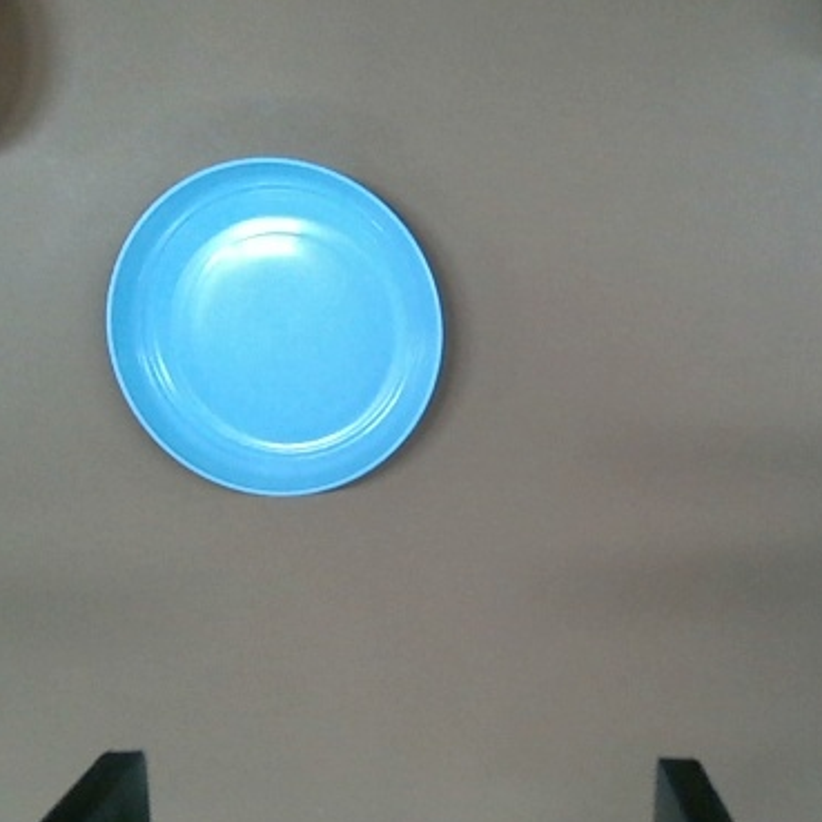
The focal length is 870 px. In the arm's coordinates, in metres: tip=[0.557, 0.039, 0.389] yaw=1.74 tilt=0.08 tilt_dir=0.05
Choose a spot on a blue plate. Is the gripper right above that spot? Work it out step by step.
Blue plate: at (275, 310)
Spot straight below the gripper: (449, 438)
Error right in the picture ~ -0.104 m
Error up in the picture ~ 0.082 m
Picture right, in the arm's axes = (cos(yaw), sin(yaw)) = (cos(1.74), sin(1.74)) = (-0.168, 0.986)
Picture up, in the arm's axes = (-sin(yaw), cos(yaw)) = (-0.986, -0.168)
Move = error right * picture right + error up * picture up = -0.104 * (-0.168, 0.986) + 0.082 * (-0.986, -0.168) = (-0.063, -0.116) m
Target = tip + move = (0.557, 0.039) + (-0.063, -0.116) = (0.494, -0.077) m
Distance to move = sqrt((-0.063)**2 + (-0.116)**2) = 0.132 m
Lined up (within 0.02 m)? 0.132 >= 0.02, so no
